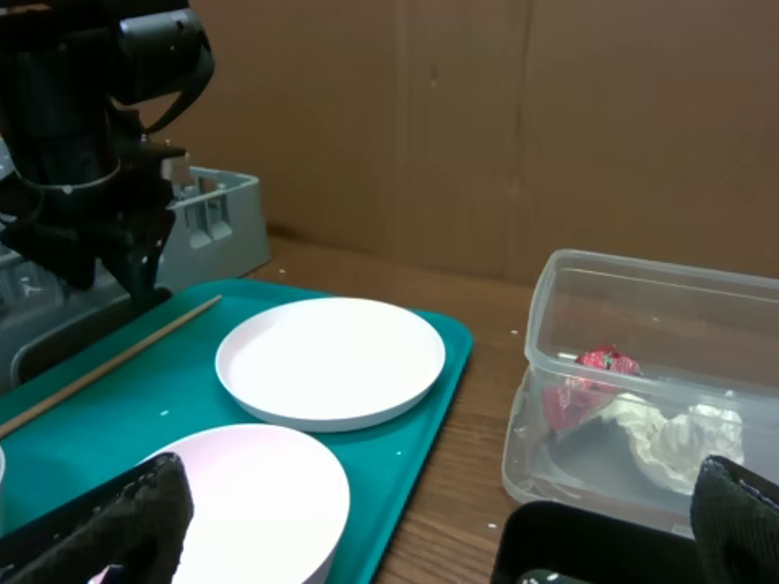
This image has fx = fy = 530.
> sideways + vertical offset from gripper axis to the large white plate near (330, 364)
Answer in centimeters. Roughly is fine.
left 9 centimeters, down 17 centimeters
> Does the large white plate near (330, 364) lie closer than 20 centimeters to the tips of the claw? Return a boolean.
false
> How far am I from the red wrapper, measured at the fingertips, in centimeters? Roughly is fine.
22 centimeters
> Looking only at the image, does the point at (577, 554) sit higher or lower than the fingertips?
lower
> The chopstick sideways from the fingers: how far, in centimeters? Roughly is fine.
left 29 centimeters
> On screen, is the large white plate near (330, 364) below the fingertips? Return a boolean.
false
